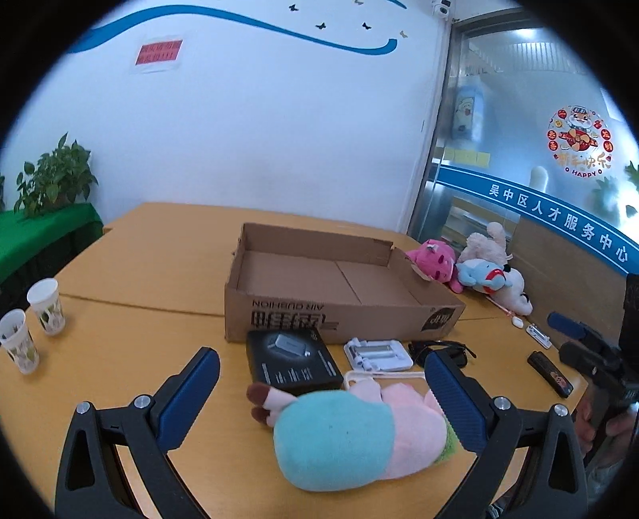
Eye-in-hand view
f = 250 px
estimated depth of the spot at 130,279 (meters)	0.39
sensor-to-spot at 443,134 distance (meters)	1.03
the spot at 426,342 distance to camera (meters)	0.40
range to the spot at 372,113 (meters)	0.95
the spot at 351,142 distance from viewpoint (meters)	1.01
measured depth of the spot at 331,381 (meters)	0.26
